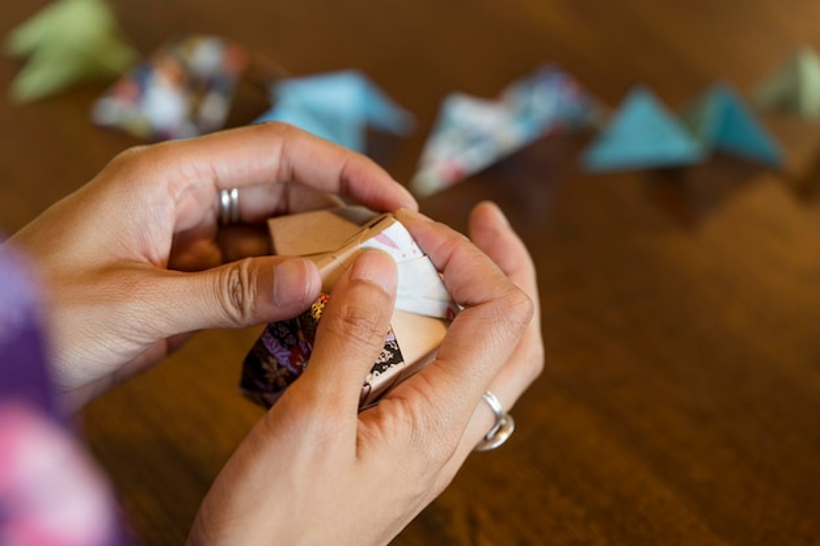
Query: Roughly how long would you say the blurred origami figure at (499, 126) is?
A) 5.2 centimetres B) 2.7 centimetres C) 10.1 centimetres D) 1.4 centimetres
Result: C
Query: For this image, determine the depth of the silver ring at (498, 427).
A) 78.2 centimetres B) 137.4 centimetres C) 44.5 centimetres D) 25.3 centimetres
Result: C
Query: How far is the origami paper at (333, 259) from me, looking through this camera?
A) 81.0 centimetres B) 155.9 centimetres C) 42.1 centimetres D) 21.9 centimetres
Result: C
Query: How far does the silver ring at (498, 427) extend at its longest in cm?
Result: 1.9 centimetres.
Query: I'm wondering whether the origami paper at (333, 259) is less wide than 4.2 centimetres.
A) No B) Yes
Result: A
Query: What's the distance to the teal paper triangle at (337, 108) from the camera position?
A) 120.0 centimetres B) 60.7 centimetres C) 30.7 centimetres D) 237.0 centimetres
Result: B
